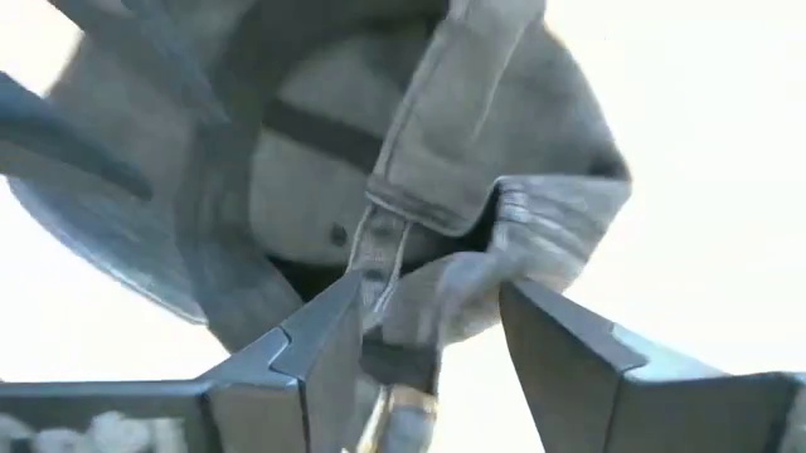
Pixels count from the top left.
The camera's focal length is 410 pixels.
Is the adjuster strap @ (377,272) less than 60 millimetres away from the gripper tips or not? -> Yep.
